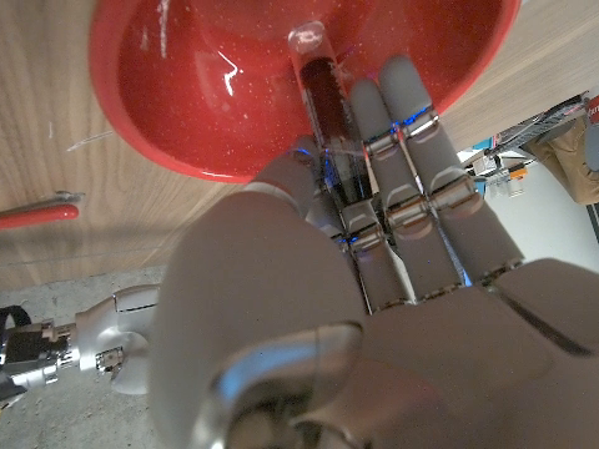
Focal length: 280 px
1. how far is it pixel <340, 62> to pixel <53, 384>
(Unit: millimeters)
Best guess: 780 mm.
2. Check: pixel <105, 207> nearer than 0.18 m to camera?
No.
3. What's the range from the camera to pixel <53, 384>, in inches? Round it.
I'd say 24 in.
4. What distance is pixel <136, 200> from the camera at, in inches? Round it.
The camera is 13 in from pixel <136, 200>.
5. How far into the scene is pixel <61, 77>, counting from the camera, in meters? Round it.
About 0.16 m from the camera.
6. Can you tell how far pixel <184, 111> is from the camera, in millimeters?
Looks like 145 mm.
